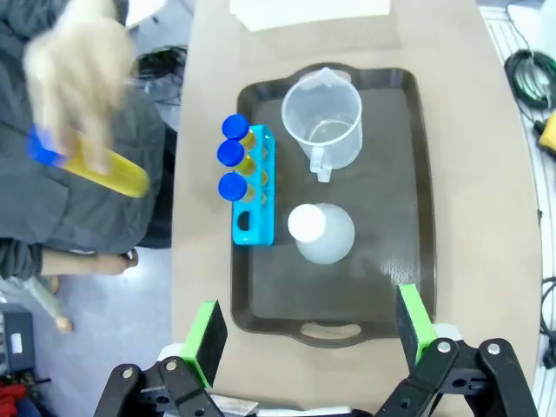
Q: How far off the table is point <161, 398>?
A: ~370 mm.
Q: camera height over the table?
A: ~453 mm.
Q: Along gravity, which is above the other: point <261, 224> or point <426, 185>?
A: Point <261, 224>.
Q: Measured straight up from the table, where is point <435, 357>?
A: ~350 mm.
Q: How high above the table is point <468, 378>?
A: ~353 mm.
